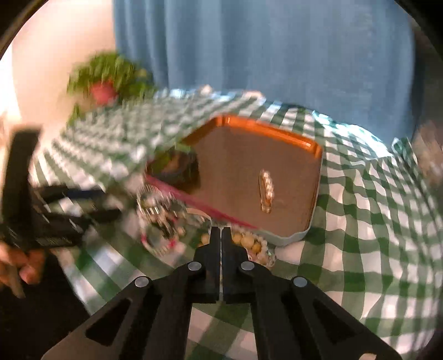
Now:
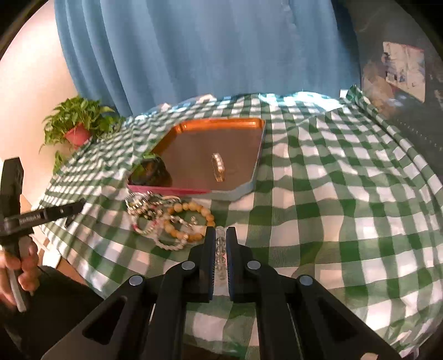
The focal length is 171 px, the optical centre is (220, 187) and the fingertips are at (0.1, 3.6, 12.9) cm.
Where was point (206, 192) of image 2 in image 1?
[250, 226]
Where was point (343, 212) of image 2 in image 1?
[382, 290]
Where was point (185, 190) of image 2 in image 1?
[222, 213]
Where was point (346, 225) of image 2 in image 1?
[378, 302]
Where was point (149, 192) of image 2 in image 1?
[170, 195]
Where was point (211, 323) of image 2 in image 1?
out of view
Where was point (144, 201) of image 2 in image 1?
[162, 206]
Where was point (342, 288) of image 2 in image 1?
out of view
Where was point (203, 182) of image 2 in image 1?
[245, 206]
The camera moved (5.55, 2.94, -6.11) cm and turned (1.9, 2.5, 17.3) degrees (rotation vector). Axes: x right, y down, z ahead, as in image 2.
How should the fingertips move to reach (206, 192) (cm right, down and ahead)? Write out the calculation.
Match in image 1: (250, 226)
Lens distortion: small
Without the rotation = (250, 226) rotated by (-1.9, -2.5, -17.3) degrees = (254, 222)
Disparity in x = 254 − 206 = 48 px
Pixels from centre = 254 − 220 = 34 px
Depth = (focal length × move right − pixels from centre × move ahead) ÷ disparity = (171 × 5.55 − 34 × (-6.11)) ÷ 48 = (949.05 − (-207.74)) ÷ 48 = 1156.79 ÷ 48 = 24.1 cm
Right of the camera = (x − centre x) × depth ÷ focal length = (206 − 220) × 24.1 ÷ 171 = -2.0 cm
Down from the camera = (y − centre y) × depth ÷ focal length = (192 − 187) × 24.1 ÷ 171 = 0.7 cm
Offset = (right, down, depth) − fingertips = (-2.0, 0.7, 24.1) − (0.1, 3.6, 12.9) = (-2.1, -2.9, 11.2) cm
Between the fingers? no
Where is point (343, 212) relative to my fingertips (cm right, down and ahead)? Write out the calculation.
Match in image 1: (382, 290)
Lens distortion: too large to triangulate
Depth ≈ 16.2 cm
Right of the camera ≈ 14.6 cm
Down from the camera ≈ 2.9 cm
Offset = (right, down, depth) − fingertips = (14.6, 2.9, 16.2) − (0.1, 3.6, 12.9) = (14.5, -0.7, 3.3) cm
Between the fingers? no
